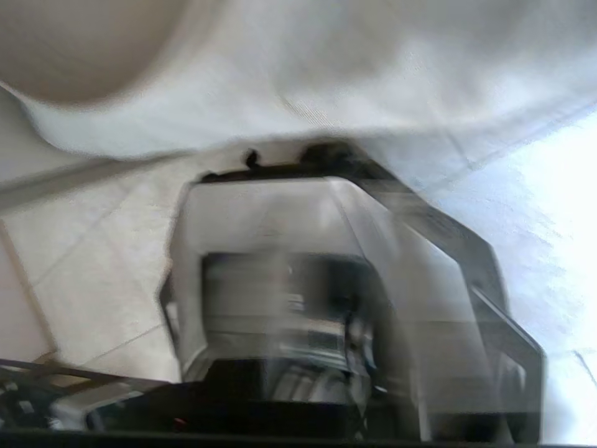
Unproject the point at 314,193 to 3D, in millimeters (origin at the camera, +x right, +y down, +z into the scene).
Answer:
(18, -35, 460)

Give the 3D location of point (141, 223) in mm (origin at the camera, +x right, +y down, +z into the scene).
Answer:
(-445, -1, 1142)

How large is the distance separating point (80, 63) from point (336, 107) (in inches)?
5.09

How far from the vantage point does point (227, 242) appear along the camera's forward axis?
1.843 feet

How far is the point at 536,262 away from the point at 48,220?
147.6cm

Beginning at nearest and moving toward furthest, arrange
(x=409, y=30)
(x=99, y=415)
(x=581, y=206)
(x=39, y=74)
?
1. (x=409, y=30)
2. (x=39, y=74)
3. (x=99, y=415)
4. (x=581, y=206)

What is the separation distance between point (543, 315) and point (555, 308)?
0.027 m

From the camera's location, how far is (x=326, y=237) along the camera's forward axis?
0.475 metres

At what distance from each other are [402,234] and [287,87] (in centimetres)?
30.5

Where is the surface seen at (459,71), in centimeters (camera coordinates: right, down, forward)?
(5.3, -5.0, 12.8)

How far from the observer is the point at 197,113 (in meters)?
0.180

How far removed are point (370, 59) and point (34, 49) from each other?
17.0cm

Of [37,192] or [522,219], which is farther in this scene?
[522,219]

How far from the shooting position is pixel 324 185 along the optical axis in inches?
17.65

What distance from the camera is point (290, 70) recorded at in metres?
0.152

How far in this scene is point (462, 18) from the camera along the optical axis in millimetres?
118

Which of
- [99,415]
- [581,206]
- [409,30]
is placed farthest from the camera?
[581,206]

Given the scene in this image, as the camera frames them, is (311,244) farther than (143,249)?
No

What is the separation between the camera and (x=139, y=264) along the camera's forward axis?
1213 millimetres

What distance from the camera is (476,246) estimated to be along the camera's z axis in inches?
20.15

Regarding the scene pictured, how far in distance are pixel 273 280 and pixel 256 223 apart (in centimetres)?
8.3

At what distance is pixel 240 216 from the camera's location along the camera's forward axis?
20.90 inches

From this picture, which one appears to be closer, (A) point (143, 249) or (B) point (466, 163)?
(B) point (466, 163)
